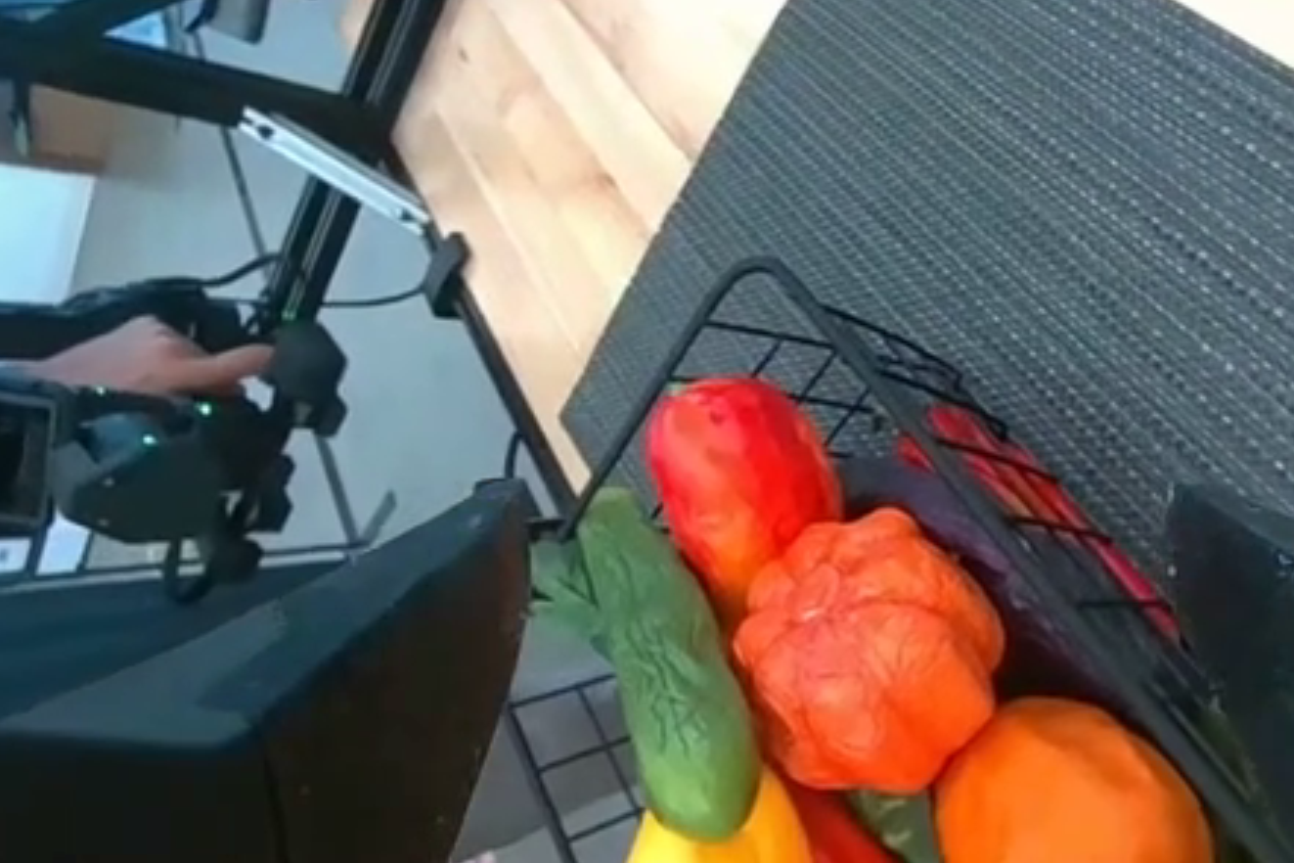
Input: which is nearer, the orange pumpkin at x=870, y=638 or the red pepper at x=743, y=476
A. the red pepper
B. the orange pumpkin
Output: B.
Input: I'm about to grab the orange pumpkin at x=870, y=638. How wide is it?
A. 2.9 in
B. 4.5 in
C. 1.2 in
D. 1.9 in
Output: A.
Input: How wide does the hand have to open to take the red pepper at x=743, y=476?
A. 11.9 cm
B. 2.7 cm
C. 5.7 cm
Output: C.
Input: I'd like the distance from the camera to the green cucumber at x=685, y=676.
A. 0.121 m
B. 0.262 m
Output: B.
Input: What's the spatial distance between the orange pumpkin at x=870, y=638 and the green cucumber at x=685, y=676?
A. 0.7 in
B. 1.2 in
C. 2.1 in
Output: C.
